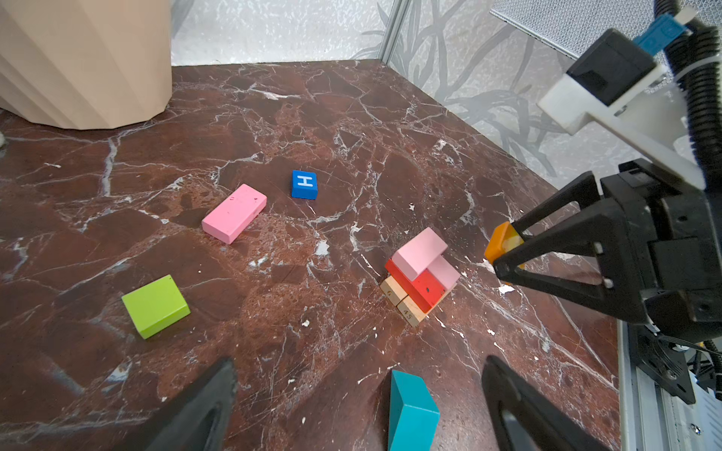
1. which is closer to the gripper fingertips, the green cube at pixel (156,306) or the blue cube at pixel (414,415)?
The blue cube
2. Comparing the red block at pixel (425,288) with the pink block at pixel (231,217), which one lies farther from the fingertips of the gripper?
The pink block
